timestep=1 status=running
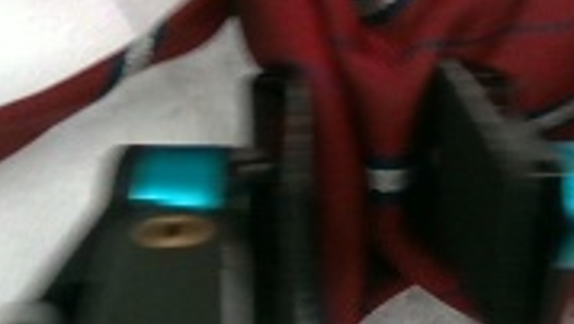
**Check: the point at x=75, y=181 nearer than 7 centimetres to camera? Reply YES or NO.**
NO

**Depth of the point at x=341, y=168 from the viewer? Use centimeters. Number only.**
8.8

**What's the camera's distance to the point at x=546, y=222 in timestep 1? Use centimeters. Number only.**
7.1

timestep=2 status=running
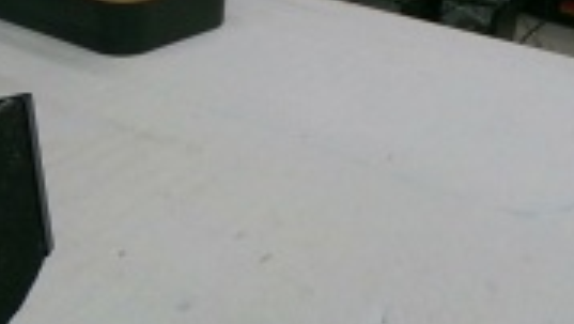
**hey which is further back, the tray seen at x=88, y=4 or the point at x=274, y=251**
tray seen at x=88, y=4

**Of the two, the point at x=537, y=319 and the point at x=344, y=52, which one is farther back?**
point at x=344, y=52

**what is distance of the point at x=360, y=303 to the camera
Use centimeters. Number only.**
20.9

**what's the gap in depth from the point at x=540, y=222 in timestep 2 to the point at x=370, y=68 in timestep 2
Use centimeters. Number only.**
12.5

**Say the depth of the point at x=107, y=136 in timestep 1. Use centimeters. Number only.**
11.9

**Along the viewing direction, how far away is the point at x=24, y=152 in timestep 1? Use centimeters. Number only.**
11.9

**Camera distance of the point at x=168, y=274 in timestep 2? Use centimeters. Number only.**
21.4

